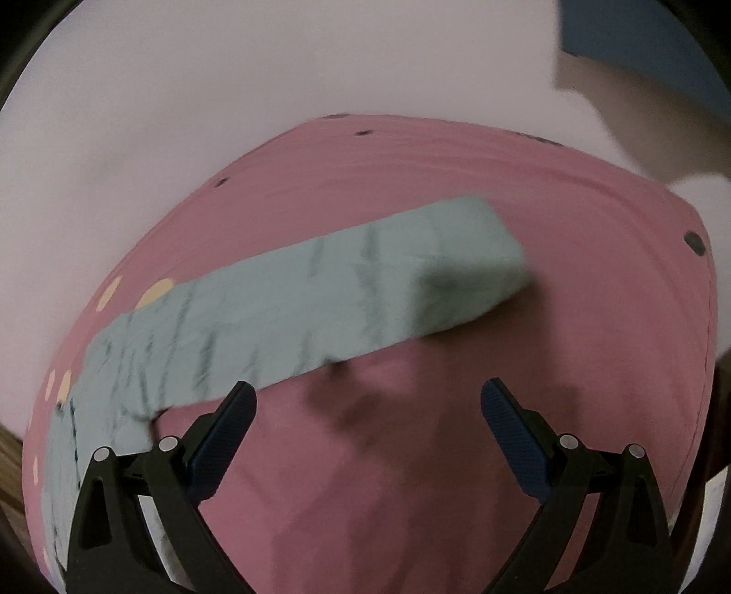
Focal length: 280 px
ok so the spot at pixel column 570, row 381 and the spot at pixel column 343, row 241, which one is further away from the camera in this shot the spot at pixel column 343, row 241
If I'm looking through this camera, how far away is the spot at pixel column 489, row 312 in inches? 7.1 inches
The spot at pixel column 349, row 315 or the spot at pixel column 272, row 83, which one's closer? the spot at pixel column 349, row 315
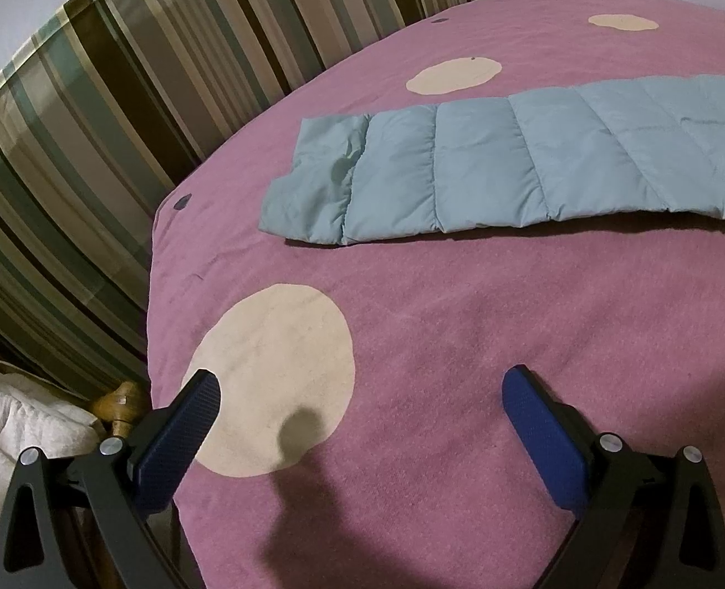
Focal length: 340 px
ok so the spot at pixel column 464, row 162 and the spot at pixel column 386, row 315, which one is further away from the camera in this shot the spot at pixel column 464, row 162
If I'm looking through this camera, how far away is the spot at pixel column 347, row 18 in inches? 19.8 inches
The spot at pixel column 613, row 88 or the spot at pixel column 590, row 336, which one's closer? the spot at pixel column 590, row 336
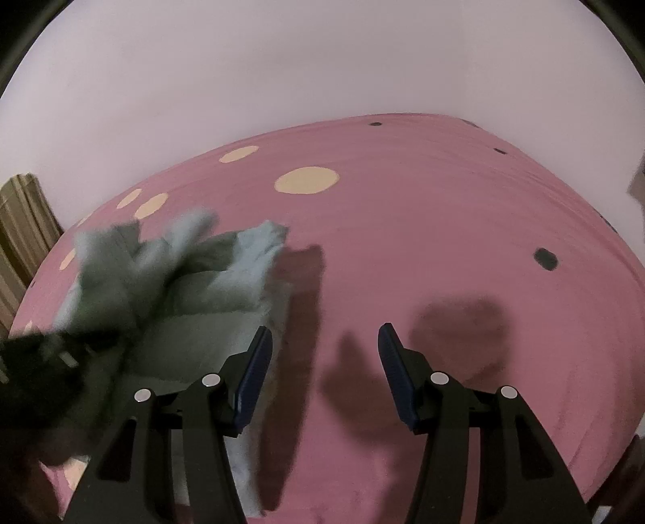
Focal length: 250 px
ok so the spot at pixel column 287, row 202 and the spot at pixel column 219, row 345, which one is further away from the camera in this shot the spot at pixel column 287, row 202
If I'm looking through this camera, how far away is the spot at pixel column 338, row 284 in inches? 9.2 inches
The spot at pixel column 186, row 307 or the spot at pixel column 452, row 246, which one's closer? the spot at pixel column 186, row 307
